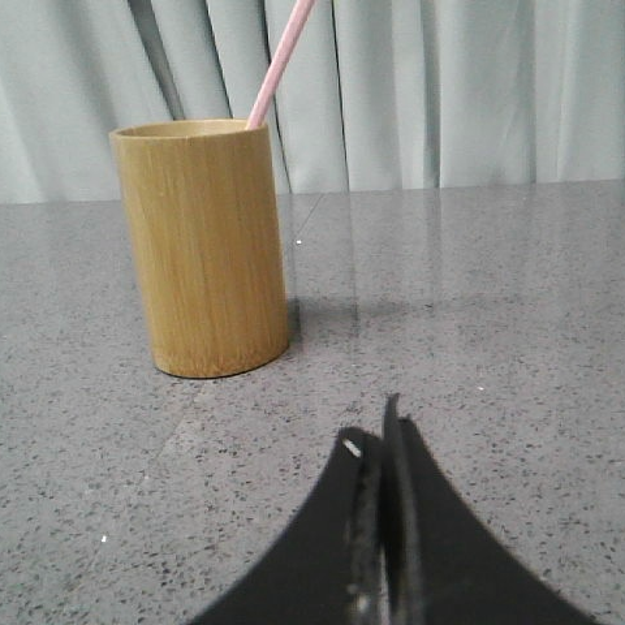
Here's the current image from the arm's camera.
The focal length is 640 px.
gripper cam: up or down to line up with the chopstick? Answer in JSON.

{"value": "up"}

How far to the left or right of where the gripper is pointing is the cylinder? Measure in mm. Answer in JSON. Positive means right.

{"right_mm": -87}

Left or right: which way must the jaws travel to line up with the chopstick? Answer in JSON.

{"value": "left"}

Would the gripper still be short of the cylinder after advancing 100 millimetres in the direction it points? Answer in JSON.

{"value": true}

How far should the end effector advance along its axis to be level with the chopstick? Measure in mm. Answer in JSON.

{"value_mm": 251}

